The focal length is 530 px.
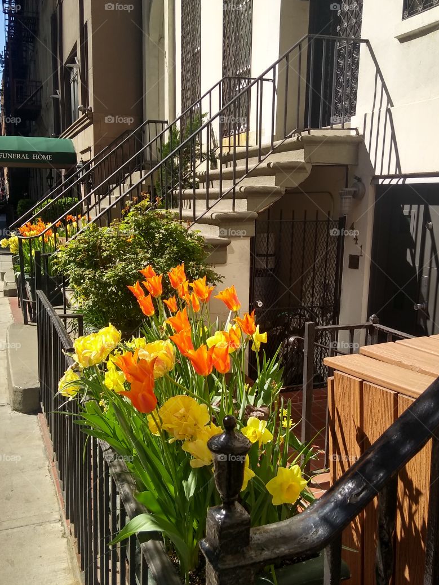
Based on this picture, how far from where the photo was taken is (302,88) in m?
7.10

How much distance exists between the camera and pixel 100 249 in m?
4.96

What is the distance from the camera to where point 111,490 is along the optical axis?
180 cm

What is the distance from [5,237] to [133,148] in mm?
15284

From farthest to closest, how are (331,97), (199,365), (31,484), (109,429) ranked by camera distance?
(331,97)
(31,484)
(109,429)
(199,365)

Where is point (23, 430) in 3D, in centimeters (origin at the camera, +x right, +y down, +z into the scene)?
(-162, 115, 439)

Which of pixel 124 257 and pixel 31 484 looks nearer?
pixel 31 484

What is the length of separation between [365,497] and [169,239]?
418cm

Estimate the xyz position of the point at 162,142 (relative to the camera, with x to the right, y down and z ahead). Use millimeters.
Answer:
(-1080, -2815, 10154)

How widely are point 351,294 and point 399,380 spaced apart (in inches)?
183

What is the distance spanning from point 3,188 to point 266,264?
58493mm

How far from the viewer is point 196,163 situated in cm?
956

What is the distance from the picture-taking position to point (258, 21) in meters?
7.41

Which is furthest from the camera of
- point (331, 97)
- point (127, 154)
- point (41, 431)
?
point (127, 154)

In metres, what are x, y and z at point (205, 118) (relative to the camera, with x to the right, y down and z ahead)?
(-0.25, -3.05, 9.53)

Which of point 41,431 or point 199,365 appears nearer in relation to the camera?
point 199,365

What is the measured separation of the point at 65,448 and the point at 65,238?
17.0 ft

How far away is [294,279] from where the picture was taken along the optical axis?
776 cm

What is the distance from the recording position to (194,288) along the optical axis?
97.8 inches

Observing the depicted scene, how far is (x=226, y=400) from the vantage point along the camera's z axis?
1.99 metres

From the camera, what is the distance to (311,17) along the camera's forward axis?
22.7ft

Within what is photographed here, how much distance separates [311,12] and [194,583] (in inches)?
275

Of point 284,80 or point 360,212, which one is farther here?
point 284,80
